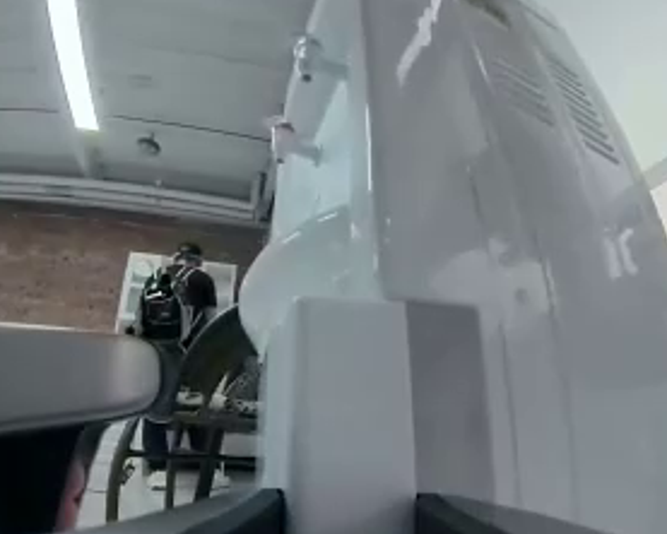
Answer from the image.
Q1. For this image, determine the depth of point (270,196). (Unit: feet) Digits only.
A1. 12.4

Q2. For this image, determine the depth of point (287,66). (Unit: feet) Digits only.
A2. 8.7

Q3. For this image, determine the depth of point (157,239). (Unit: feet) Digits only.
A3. 11.9

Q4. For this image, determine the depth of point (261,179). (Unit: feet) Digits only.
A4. 12.4

